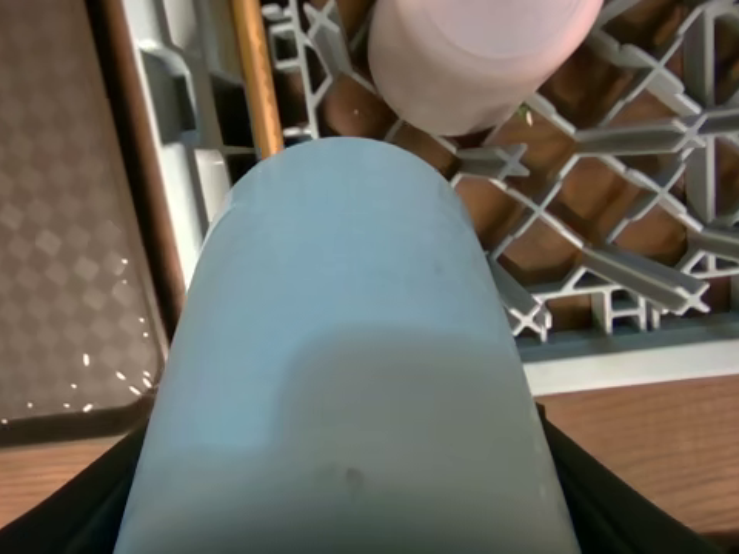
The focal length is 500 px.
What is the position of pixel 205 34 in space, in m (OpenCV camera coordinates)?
(-0.063, -0.093, 0.185)

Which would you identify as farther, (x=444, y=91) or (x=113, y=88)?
(x=113, y=88)

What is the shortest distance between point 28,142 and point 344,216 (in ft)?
0.82

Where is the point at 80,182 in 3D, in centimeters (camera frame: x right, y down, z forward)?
(-15.4, -5.1, 25.4)

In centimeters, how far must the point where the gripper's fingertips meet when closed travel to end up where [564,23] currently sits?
12.5

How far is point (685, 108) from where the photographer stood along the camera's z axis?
0.23 m

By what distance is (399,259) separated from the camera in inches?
3.14

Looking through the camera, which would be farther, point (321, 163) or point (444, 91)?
point (444, 91)

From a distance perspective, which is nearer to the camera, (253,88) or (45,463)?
(253,88)

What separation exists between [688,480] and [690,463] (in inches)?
0.41

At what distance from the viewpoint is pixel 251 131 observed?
235 millimetres

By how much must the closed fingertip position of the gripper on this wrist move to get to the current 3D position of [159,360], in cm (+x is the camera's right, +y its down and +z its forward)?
(-11.2, 1.3, 18.1)

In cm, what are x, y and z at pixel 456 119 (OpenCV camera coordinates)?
(3.2, -5.9, 19.1)

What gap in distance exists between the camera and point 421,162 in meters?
0.11

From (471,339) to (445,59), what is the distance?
97mm

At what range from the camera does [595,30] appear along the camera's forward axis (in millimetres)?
224

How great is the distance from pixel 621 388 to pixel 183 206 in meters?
0.24

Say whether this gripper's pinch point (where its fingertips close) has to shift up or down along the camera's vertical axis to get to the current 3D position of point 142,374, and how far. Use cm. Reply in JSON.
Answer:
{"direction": "down", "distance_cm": 2.2}

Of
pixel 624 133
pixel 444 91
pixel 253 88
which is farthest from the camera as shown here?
pixel 253 88

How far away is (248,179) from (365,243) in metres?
0.04

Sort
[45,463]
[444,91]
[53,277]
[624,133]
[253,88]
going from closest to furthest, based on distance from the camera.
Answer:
[444,91] → [624,133] → [253,88] → [53,277] → [45,463]

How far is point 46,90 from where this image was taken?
24.4cm

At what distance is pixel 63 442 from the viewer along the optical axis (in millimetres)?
280

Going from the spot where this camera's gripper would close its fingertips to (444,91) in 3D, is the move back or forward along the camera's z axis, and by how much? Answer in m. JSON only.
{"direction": "forward", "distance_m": 0.065}

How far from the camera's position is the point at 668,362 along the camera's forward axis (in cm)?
24.2

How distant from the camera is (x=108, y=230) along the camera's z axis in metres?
0.26

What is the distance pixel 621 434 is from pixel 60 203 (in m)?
0.33
